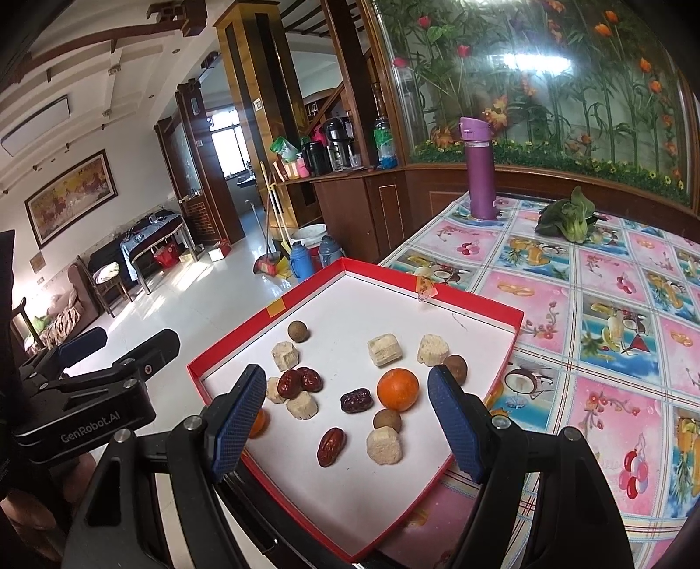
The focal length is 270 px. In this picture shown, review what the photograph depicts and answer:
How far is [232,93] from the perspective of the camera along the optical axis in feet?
5.540

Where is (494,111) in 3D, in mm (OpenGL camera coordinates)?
(712, 893, -931)

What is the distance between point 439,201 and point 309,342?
134.4 centimetres

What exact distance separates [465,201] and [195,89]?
12.541 ft

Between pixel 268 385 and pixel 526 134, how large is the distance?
1492 mm

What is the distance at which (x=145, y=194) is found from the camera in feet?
11.319

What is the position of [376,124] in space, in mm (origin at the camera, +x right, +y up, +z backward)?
(169, 995, -1333)

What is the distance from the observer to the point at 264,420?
211 millimetres

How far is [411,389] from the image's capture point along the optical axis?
188mm

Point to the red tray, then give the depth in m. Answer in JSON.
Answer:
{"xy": [481, 301], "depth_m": 0.261}

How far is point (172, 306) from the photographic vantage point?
229.1 centimetres

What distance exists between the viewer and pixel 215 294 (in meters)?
2.254

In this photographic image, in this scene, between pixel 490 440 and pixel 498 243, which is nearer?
pixel 490 440

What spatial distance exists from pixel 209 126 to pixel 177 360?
9.884ft

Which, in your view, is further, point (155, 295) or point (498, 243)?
point (155, 295)

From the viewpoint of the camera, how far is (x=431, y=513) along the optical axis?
0.130 metres

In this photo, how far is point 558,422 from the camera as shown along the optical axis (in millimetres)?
154
